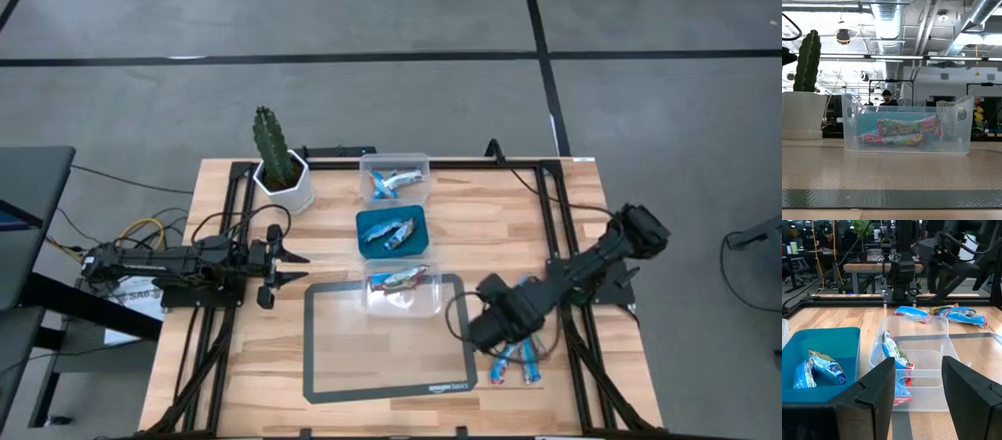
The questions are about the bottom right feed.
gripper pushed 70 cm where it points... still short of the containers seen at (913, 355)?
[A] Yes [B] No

B

